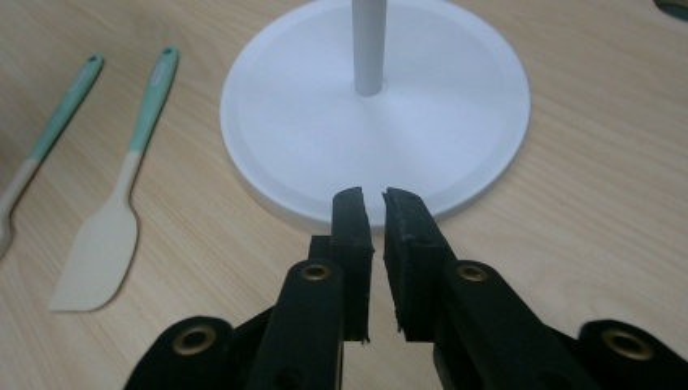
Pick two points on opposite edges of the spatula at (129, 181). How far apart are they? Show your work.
Real size ≈ 19.0 cm
Opposite edges: (79, 310), (176, 65)
Size in the image = √((176 − 79)² + (310 − 65)²) = 264 px
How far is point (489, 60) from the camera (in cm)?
24.5
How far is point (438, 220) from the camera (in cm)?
20.3
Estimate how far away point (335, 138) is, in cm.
22.6
